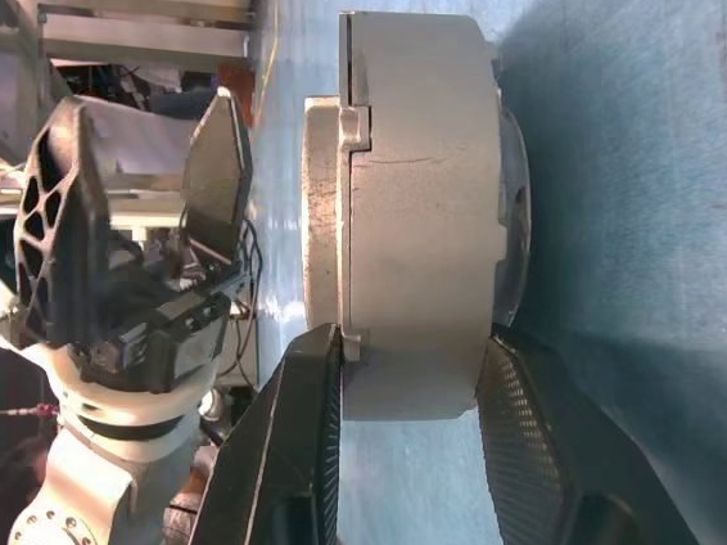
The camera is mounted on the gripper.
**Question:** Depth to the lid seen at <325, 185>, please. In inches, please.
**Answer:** 3.8

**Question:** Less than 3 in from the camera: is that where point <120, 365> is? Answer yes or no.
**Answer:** No.

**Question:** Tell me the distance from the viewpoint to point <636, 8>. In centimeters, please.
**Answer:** 9.0

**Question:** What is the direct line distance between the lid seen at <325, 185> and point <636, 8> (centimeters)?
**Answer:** 6.3

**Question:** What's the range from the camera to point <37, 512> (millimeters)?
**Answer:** 223

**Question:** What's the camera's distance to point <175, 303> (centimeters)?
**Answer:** 18.7

